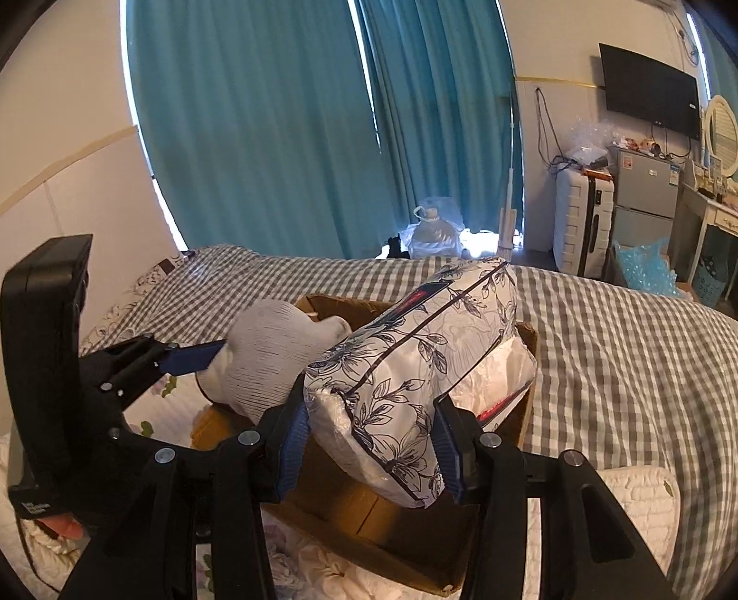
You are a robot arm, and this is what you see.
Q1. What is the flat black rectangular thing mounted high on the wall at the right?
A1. It is a flat-screen television.

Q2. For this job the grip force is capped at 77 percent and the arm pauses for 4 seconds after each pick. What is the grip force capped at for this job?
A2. 77 percent

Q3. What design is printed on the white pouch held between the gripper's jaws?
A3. It has dark line drawings of flowers and leaves.

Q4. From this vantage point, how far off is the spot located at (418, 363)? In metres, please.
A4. 0.11

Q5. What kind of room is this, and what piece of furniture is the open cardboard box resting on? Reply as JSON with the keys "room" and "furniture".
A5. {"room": "bedroom", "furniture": "bed"}

